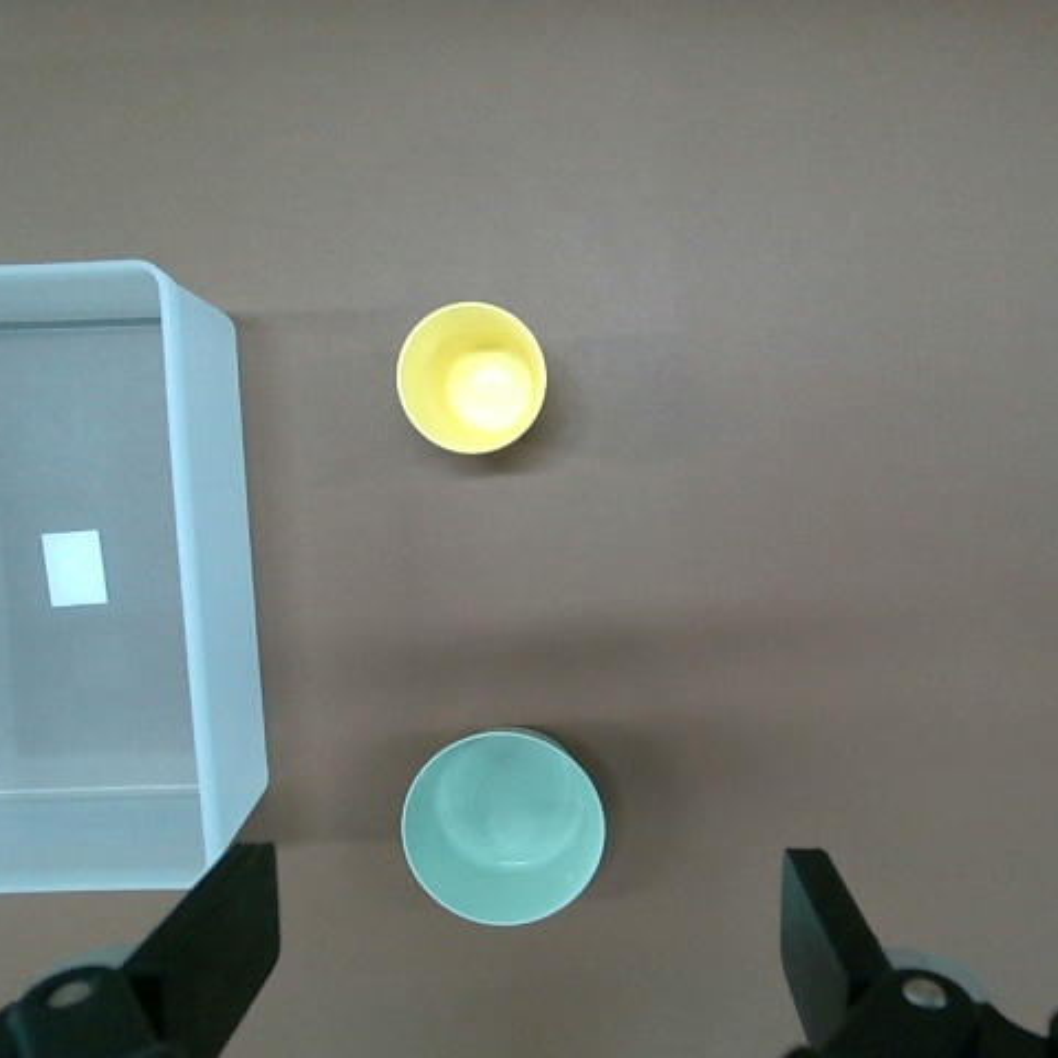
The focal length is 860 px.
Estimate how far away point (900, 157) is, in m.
0.501
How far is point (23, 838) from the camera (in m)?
0.492
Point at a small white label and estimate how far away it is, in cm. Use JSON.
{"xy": [69, 552], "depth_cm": 52.4}
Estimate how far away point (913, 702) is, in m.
0.538
